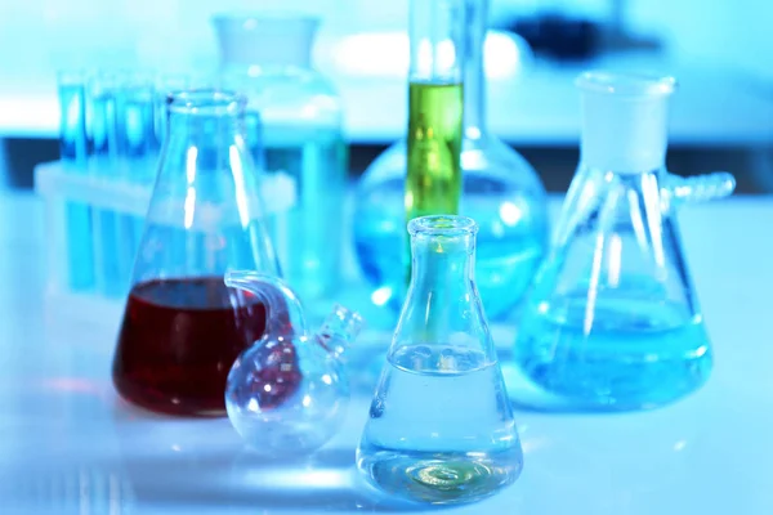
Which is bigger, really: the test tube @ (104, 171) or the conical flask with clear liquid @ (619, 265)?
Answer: the conical flask with clear liquid
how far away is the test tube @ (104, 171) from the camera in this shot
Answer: 925 millimeters
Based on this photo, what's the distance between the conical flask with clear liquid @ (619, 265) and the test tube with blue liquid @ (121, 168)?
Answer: 267 millimeters
